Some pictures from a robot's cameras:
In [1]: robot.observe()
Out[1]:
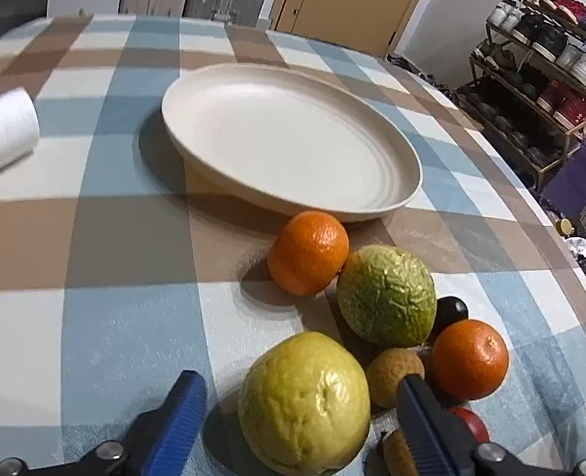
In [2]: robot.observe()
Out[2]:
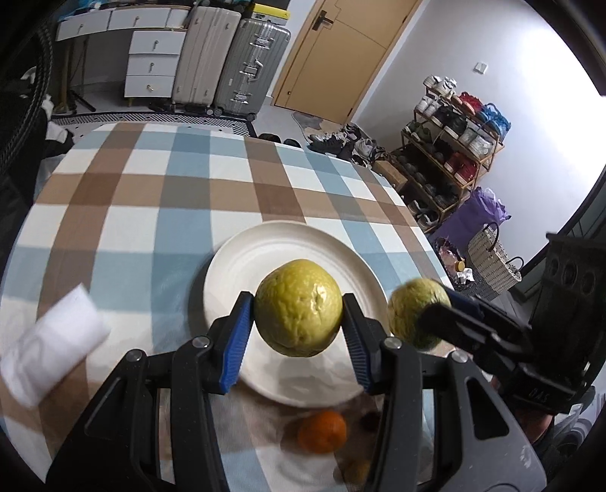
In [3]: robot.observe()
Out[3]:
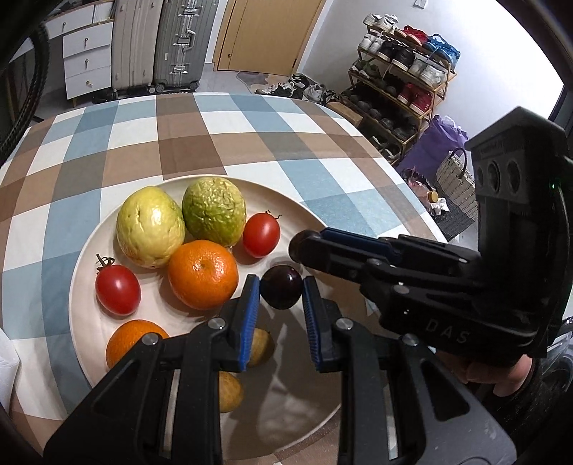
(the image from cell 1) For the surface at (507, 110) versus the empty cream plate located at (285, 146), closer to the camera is the empty cream plate located at (285, 146).
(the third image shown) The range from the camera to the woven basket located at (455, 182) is 29.0 inches.
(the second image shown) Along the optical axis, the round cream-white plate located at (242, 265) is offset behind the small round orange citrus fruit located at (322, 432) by 4.0 inches.
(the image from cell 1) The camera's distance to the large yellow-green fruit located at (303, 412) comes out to 3.9 inches.
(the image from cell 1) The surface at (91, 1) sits 46.8 inches from the camera.
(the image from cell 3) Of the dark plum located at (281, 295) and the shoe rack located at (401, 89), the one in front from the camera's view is the dark plum.
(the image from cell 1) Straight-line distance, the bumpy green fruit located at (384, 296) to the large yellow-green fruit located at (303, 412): 2.7 inches.
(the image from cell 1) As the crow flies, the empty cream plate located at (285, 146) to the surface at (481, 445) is 9.5 inches.
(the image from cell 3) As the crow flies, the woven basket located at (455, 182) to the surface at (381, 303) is 39.5 inches.
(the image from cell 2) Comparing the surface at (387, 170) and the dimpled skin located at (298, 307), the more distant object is the surface at (387, 170).
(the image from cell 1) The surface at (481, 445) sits 2.6 inches from the camera.
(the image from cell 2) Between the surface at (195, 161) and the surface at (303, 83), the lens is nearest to the surface at (195, 161).
